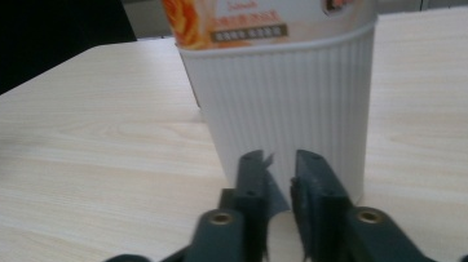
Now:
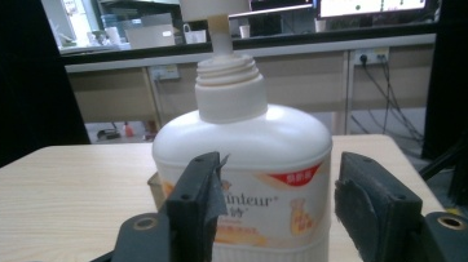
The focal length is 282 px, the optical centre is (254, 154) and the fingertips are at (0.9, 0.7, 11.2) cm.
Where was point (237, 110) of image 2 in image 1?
out of view
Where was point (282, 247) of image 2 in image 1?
[311, 38]
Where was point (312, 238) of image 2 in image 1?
[352, 23]
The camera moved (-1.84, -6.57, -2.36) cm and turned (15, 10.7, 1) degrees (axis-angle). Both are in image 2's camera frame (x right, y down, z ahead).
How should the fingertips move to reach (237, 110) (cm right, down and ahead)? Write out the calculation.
Same point in image 1: out of view, so can't triangulate
Depth by eye ≈ 13.5 cm
Right of the camera = (x - centre x) * depth / focal length = (237 - 254) * 13.5 / 282 = -0.8 cm
Down from the camera = (y - centre y) * depth / focal length = (110 - 154) * 13.5 / 282 = -2.1 cm
From the fingertips = (right, down, depth) - fingertips = (-0.8, -2.1, 13.5) - (0.9, 0.7, 11.2) = (-1.7, -2.8, 2.3) cm
If I closed now, would that point be between the fingertips? no
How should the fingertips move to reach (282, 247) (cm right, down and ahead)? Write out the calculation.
Same point in image 1: (311, 38)
Lens distortion: small
Without the rotation = (311, 38) rotated by (-15, -10.7, -1) degrees = (254, 119)
Shift in y = 119 - 247 = -128 px
Pixels from centre = 119 - 154 = -35 px
Depth = (focal length * move down - pixels from centre * move ahead) / shift = (282 * (-6.57) - (-35) * (-2.36)) / (-128) = (-1852.74 - 82.6) / (-128) = -1935.34 / (-128) = 15.1 cm
Right of the camera = (x - centre x) * depth / focal length = (282 - 254) * 15.1 / 282 = 1.5 cm
Down from the camera = (y - centre y) * depth / focal length = (247 - 154) * 15.1 / 282 = 5.0 cm
From the fingertips = (right, down, depth) - fingertips = (1.5, 5.0, 15.1) - (0.9, 0.7, 11.2) = (0.6, 4.3, 3.9) cm
If I closed now, would that point be between the fingertips? no
